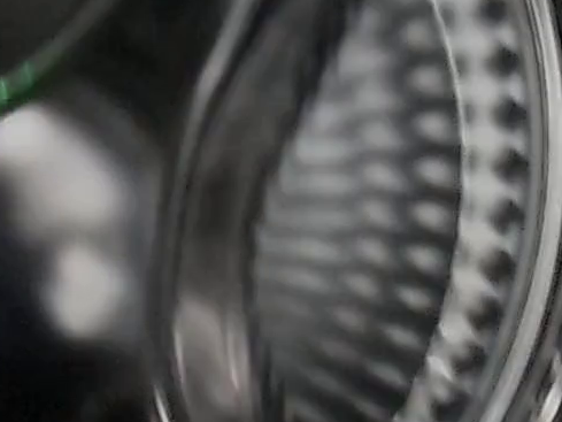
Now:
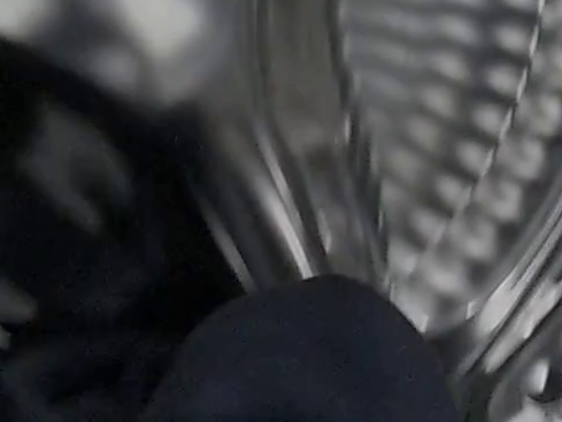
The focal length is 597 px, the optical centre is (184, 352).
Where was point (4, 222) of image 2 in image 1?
out of view
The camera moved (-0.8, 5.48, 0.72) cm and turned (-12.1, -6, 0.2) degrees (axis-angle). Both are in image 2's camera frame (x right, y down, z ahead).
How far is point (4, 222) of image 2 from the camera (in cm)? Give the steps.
In image 1: out of view, so can't triangulate
Depth by eye ~ 19.0 cm
